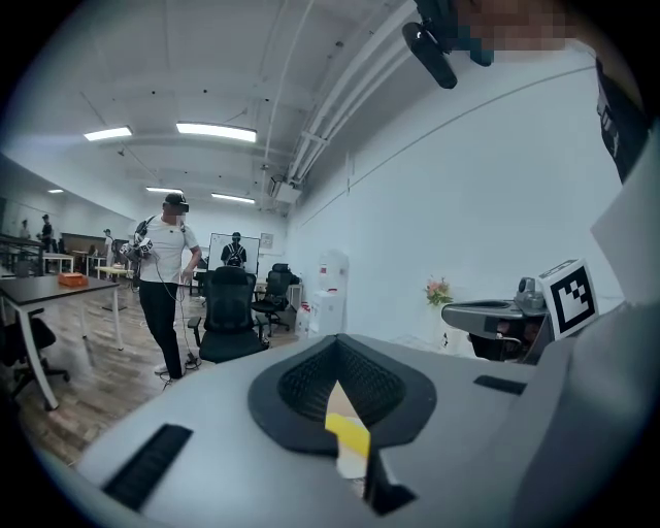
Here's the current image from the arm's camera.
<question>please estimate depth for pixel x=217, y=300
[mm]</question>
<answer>~1260 millimeters</answer>
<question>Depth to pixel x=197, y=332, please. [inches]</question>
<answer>~38.1 inches</answer>
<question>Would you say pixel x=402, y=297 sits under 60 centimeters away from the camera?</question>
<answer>no</answer>
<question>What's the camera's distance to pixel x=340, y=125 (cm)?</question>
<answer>~147.5 centimeters</answer>
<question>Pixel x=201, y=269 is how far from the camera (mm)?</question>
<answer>~3630 millimeters</answer>
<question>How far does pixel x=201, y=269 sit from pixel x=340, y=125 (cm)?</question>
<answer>~470.8 centimeters</answer>
